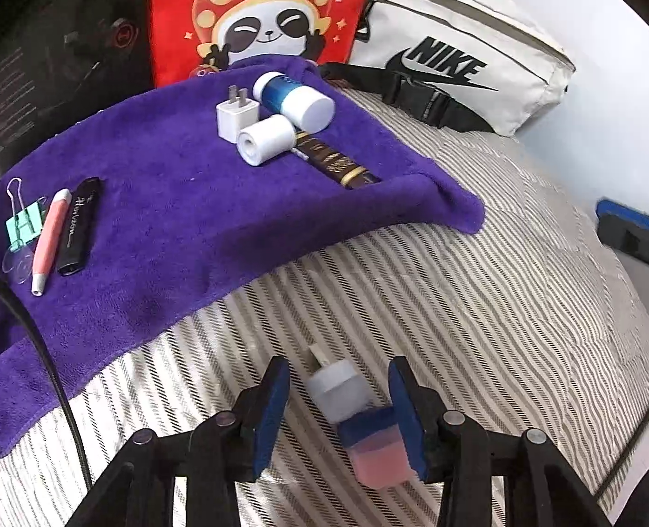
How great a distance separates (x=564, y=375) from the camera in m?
0.141

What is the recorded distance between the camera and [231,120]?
0.184 metres

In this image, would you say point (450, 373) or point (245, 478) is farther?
point (450, 373)

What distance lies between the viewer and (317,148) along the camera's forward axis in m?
0.195

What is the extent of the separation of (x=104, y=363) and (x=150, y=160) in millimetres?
153

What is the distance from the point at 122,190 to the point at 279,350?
15.8cm

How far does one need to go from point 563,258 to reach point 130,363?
351 millimetres

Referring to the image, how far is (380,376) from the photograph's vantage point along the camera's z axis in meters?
0.129

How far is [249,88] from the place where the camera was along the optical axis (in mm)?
229

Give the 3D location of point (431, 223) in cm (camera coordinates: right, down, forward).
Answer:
(7.4, -2.9, 18.7)

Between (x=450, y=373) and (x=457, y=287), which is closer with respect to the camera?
(x=450, y=373)

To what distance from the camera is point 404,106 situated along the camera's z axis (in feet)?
0.927

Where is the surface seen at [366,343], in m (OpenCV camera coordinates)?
(0.021, 0.040, 0.137)

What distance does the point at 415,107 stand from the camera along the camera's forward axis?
0.277 meters

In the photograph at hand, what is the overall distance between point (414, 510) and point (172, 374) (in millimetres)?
133

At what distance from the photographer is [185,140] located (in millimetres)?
195

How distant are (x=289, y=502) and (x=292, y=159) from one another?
20.7cm

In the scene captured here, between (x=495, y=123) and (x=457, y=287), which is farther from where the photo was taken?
(x=495, y=123)

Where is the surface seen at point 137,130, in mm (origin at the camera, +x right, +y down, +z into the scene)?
(-165, -121, 192)

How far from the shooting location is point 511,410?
12.5cm

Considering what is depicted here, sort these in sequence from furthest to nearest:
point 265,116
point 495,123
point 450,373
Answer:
point 495,123 > point 265,116 > point 450,373

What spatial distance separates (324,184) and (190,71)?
194 millimetres

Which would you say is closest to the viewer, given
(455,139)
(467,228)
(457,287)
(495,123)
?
(457,287)
